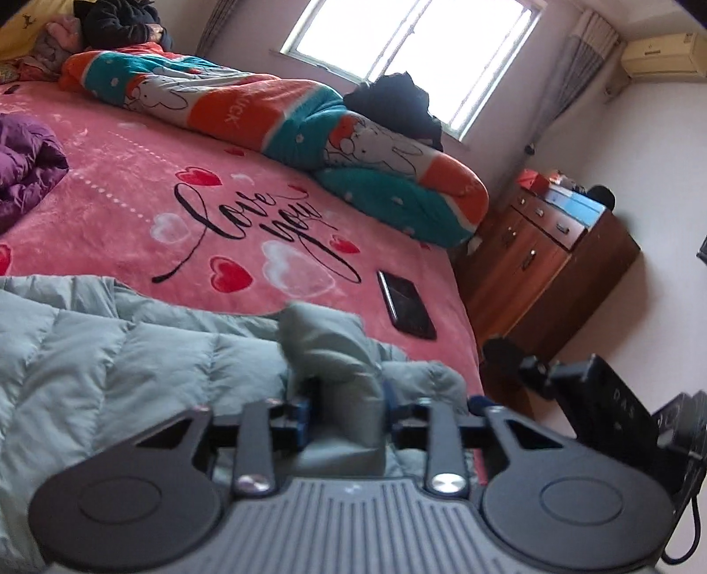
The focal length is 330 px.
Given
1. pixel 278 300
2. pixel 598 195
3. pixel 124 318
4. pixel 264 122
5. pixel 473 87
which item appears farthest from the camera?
pixel 473 87

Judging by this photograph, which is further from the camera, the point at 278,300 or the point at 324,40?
the point at 324,40

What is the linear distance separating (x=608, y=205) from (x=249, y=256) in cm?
152.9

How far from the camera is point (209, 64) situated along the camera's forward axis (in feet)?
2.901

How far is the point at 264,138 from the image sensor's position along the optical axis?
2.224 feet

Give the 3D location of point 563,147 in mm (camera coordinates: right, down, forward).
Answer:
(1314, -1041, 1558)

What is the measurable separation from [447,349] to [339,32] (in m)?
2.326

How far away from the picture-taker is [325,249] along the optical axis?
452 mm

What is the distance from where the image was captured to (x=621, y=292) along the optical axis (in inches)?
40.12

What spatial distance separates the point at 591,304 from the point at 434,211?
0.934 m

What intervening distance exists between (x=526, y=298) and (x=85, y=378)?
4.528 ft

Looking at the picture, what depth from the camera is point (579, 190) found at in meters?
1.203

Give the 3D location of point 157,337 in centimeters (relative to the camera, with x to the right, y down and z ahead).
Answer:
(-11.2, 1.4, 16.3)

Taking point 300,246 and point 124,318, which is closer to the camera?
point 124,318

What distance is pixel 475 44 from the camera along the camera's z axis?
4.953ft

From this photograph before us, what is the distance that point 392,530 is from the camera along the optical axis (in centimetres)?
4.8

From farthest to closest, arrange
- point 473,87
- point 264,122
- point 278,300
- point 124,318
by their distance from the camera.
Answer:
point 473,87 > point 264,122 > point 278,300 > point 124,318

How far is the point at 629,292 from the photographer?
0.970 metres

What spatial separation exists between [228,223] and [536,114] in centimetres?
212.6

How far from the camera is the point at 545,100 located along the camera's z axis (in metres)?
1.472

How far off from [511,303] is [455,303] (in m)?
0.919

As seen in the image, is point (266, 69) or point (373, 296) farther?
point (266, 69)

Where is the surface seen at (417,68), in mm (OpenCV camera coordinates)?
(417, -1608, 1688)
